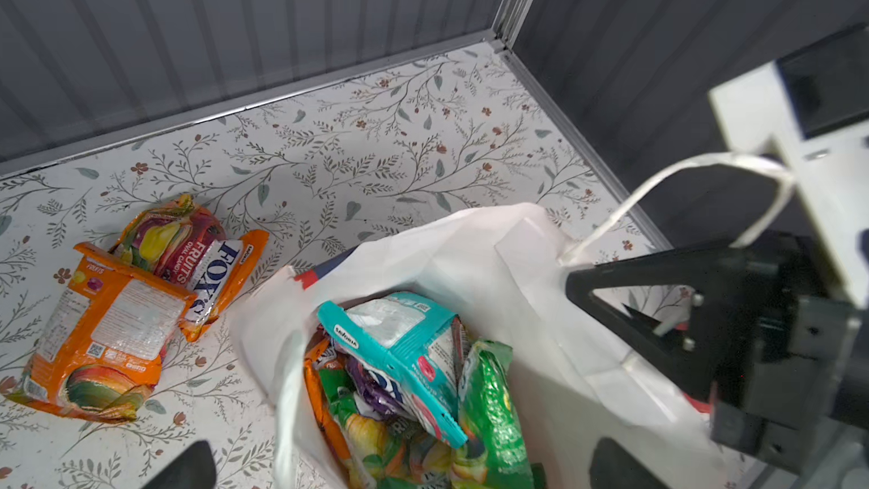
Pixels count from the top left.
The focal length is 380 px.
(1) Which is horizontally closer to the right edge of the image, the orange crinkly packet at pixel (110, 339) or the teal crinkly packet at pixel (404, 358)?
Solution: The teal crinkly packet.
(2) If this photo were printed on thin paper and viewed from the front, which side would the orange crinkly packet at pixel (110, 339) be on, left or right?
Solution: Left.
